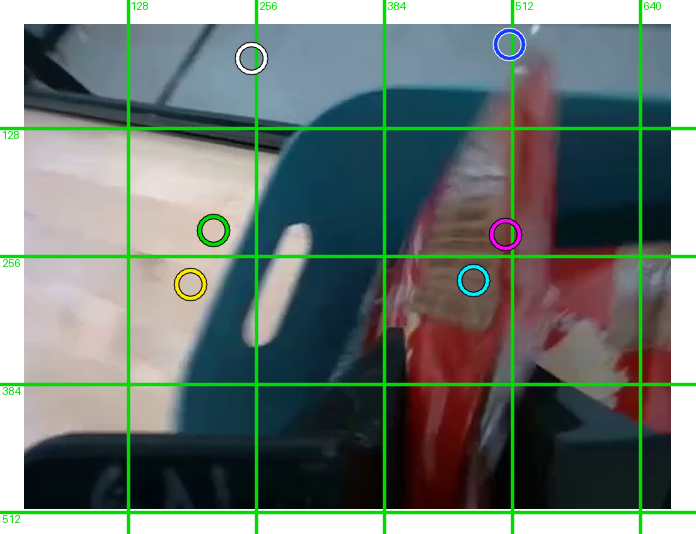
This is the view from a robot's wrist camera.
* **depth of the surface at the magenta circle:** 2.8 inches
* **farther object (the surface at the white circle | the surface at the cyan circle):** the surface at the white circle
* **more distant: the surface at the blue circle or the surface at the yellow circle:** the surface at the blue circle
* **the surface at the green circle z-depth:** 14.2 inches
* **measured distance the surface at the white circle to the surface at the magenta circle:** 76.9 inches
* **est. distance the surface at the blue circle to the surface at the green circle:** 54.2 inches
